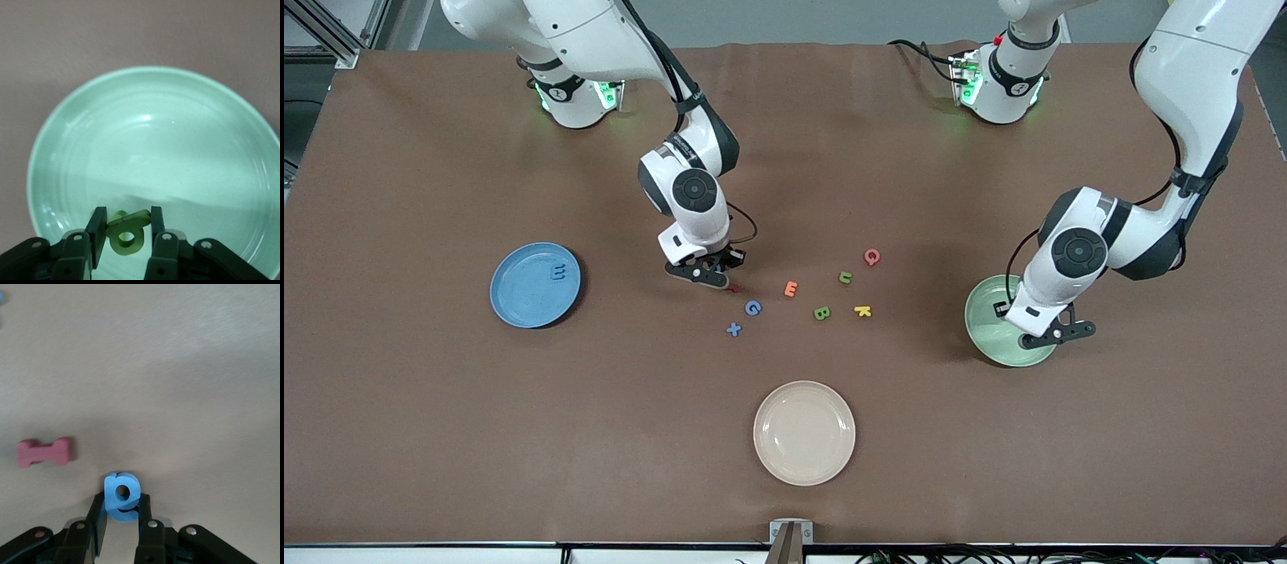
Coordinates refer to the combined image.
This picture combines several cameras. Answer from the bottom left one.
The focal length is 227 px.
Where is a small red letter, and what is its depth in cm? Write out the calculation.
Pixel: (44, 452)
Opposite edges: (16, 454), (71, 450)
Size in pixels = sqrt((71 - 16)^2 + (454 - 450)^2) = 55 px
Physical size: about 3.4 cm
Distance = focal length * physical size / size in pixels = 227 * 3.4 / 55 = 14.0 cm
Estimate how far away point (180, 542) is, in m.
0.107
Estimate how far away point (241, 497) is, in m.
0.168
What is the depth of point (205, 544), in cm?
9.9
